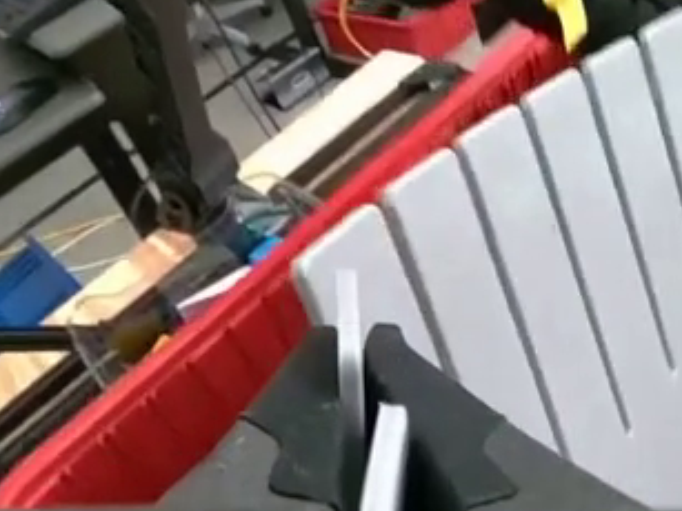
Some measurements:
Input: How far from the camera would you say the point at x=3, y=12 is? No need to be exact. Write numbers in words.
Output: one hundred four centimetres
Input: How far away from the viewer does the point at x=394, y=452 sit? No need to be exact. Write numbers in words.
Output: seven centimetres
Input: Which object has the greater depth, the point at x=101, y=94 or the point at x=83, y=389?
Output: the point at x=101, y=94
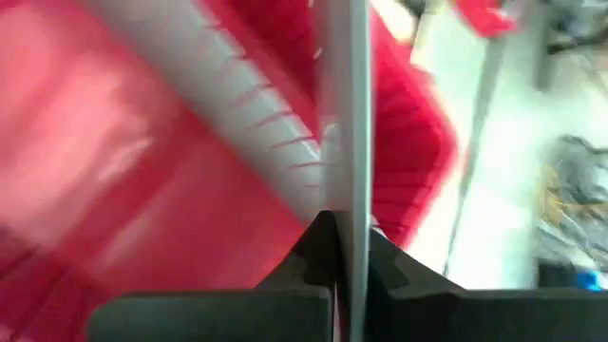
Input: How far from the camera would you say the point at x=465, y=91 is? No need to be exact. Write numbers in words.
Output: two hundred seven centimetres
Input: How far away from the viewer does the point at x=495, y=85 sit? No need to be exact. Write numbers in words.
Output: two hundred twenty-five centimetres
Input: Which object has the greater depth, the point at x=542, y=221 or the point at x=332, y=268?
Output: the point at x=542, y=221
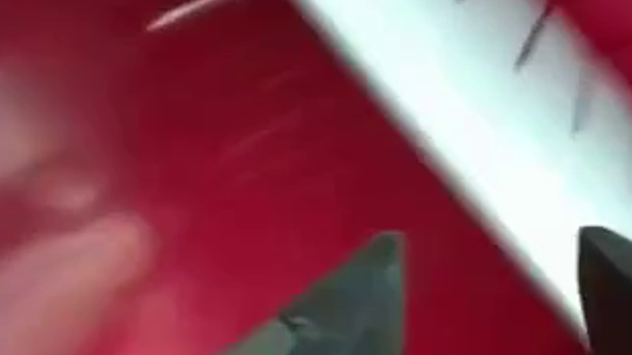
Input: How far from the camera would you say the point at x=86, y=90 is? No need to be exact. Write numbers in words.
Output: twenty-six centimetres
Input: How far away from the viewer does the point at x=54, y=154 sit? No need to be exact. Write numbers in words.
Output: twenty-six centimetres
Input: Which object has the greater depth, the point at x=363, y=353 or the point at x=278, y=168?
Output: the point at x=278, y=168
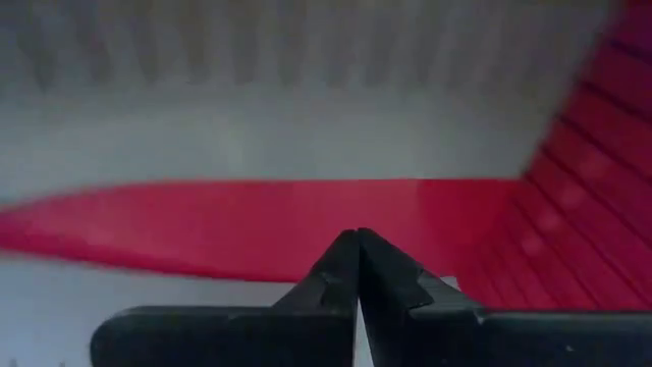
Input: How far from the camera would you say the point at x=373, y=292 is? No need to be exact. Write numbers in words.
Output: eight centimetres
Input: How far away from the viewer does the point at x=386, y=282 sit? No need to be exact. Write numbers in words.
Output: seven centimetres
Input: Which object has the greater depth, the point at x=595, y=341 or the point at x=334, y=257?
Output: the point at x=334, y=257
